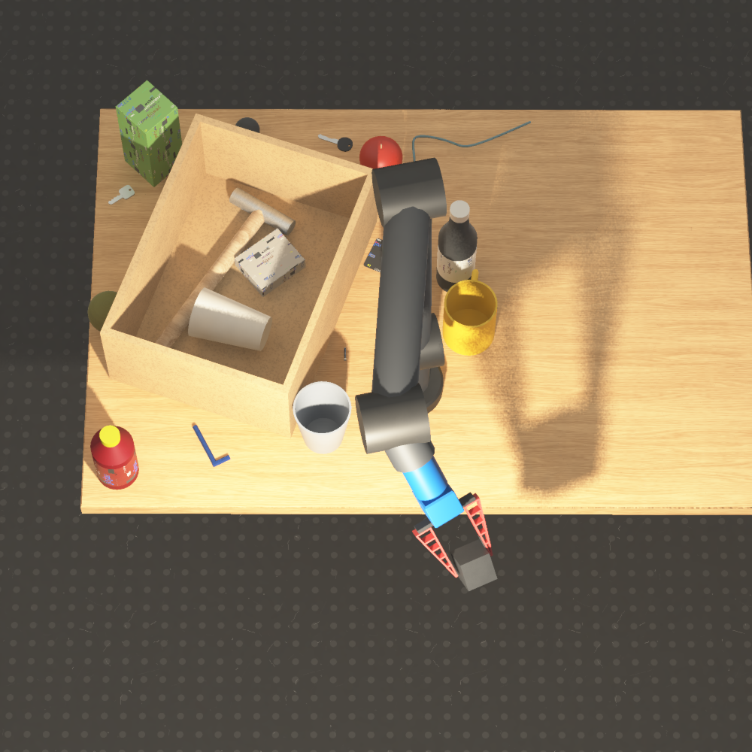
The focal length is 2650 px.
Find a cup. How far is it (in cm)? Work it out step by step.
Position in the image: (228, 322)
Endpoints: (193, 310), (268, 335)
Size in pixels = √((268 - 193)² + (335 - 310)²) = 79 px
True size ≈ 12.2 cm
Depth = focal length · true size / size in pixels = 2650 · 12.2 / 79 = 409.2 cm
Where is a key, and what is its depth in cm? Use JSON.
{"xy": [123, 194], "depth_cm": 424.9}
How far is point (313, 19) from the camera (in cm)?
524.6
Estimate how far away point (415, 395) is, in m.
3.535
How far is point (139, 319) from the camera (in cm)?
413.5
